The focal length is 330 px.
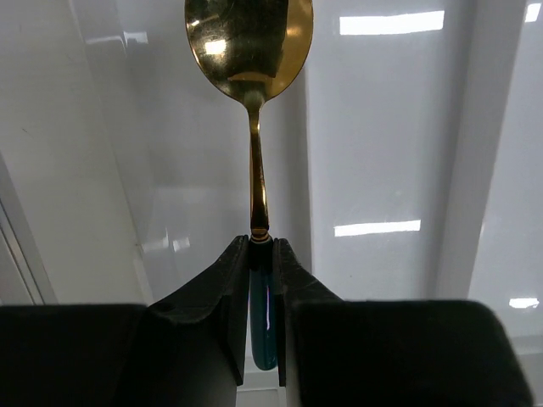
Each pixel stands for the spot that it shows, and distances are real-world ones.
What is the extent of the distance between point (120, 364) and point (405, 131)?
0.163m

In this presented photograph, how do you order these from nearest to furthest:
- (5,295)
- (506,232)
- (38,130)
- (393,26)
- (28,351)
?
(28,351) → (393,26) → (38,130) → (506,232) → (5,295)

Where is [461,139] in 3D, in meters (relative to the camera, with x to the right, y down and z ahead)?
(0.095, -0.035, 0.166)

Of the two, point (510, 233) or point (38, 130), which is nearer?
point (38, 130)

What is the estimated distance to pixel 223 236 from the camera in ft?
0.615

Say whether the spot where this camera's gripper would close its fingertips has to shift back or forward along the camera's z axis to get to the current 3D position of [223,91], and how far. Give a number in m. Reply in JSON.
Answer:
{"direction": "back", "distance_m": 0.035}

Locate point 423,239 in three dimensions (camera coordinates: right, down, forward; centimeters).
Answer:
(8.6, 1.8, 19.0)

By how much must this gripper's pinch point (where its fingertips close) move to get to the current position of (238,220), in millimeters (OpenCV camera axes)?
(-13, -10, 33)

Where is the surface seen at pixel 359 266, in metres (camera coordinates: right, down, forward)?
(0.051, 0.035, 0.197)

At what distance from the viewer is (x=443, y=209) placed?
18.2cm

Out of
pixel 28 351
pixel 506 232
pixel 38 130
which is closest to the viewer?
pixel 28 351

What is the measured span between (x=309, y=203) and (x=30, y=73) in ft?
0.490

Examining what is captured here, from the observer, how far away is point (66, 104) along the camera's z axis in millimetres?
161

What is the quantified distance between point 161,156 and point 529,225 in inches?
8.15

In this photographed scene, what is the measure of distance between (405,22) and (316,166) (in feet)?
0.246

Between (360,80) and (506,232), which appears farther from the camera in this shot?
(506,232)

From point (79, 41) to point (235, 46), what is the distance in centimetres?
9.0

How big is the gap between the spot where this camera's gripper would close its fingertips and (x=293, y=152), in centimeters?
5.0

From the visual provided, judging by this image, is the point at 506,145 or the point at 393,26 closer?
the point at 393,26

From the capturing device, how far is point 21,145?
0.170m

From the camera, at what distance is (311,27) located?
0.104 m

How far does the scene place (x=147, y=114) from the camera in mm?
157

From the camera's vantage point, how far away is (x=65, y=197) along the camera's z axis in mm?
182

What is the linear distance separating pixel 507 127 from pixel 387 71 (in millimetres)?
70

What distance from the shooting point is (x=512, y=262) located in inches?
7.81

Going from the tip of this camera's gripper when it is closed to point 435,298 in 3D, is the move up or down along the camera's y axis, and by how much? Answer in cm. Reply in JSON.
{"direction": "down", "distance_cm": 4.0}

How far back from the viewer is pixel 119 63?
150 mm
